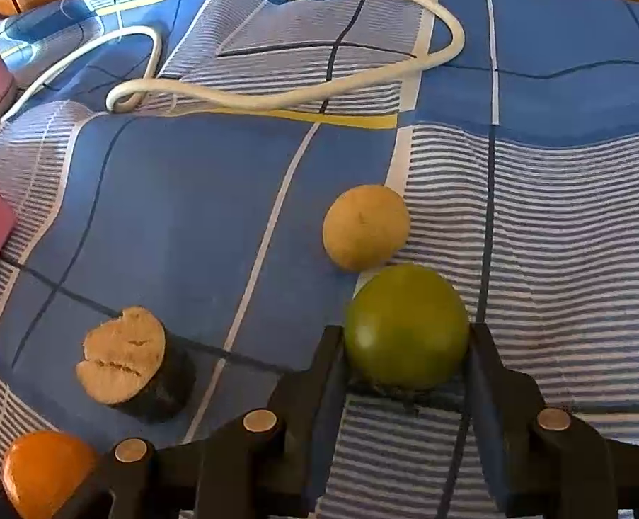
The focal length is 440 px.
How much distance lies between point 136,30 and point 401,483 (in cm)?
35.9

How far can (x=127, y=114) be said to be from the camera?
203mm

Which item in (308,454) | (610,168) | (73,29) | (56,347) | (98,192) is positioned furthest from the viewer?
(73,29)

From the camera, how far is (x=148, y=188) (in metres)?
0.179

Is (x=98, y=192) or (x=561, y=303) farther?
(x=98, y=192)

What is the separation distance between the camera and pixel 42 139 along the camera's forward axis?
0.220 meters

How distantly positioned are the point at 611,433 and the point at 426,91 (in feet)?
0.491

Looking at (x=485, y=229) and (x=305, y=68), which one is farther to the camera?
(x=305, y=68)

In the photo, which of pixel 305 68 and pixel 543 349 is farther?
pixel 305 68

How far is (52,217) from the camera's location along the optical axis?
194mm

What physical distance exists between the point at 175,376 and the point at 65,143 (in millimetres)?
160

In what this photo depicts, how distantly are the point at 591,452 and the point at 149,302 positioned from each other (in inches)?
5.64

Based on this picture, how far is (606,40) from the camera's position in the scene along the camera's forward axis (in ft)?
0.559

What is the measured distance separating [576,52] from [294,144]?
5.80 inches

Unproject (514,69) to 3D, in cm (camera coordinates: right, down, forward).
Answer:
(8.9, -8.9, 17.5)

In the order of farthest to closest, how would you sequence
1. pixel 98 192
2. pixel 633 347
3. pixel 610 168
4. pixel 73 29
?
pixel 73 29
pixel 98 192
pixel 610 168
pixel 633 347

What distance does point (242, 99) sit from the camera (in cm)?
17.3

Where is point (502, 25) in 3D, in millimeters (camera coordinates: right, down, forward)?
(97, -129, 199)

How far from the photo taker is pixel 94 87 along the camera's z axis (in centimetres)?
25.4

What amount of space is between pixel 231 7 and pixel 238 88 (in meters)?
0.124

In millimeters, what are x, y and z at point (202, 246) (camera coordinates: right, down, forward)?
(-44, -4, 159)

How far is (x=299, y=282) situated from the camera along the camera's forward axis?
0.144 metres

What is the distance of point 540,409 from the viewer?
0.077 m
